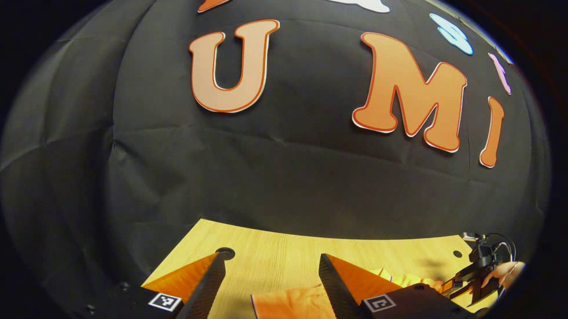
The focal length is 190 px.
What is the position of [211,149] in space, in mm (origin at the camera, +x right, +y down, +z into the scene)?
(-211, -35, 513)

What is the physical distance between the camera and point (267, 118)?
0.452 metres

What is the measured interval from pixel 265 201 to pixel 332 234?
25.3 centimetres

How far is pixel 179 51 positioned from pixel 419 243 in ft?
3.717

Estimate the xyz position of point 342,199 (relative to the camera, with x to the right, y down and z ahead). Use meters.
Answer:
(0.166, 0.124, 0.494)

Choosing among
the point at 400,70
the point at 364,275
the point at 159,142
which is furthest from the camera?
the point at 159,142

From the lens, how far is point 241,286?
12.34 inches

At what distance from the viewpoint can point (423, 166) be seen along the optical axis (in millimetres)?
405

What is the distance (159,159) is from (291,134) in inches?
16.37

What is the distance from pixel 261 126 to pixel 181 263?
45.1 centimetres

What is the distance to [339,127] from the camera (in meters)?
0.423

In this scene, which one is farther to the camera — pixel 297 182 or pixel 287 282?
pixel 297 182

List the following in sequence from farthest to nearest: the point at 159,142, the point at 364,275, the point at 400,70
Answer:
the point at 159,142
the point at 400,70
the point at 364,275

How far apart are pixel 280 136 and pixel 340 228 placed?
1.218 ft

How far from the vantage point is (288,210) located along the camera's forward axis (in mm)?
533

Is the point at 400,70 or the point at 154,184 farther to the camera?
the point at 154,184

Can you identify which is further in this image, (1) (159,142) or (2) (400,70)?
(1) (159,142)

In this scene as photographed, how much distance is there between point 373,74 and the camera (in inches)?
14.26

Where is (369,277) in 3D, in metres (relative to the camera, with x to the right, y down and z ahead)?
(0.060, 0.086, 0.089)

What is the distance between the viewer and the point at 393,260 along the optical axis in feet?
1.363

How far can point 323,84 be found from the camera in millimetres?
399

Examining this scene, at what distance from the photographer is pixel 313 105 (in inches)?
16.49

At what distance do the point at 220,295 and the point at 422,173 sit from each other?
615 mm
